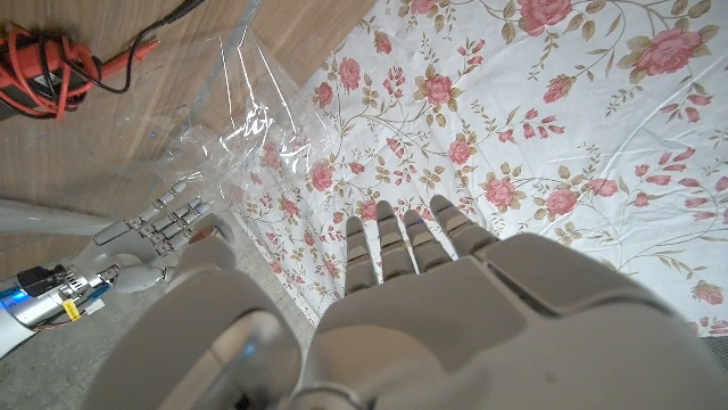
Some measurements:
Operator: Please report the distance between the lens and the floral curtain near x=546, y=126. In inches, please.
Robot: Approx. 18.3 in
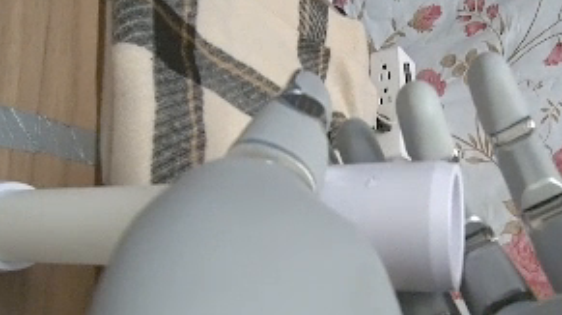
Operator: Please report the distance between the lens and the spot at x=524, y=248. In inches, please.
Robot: Approx. 18.8 in
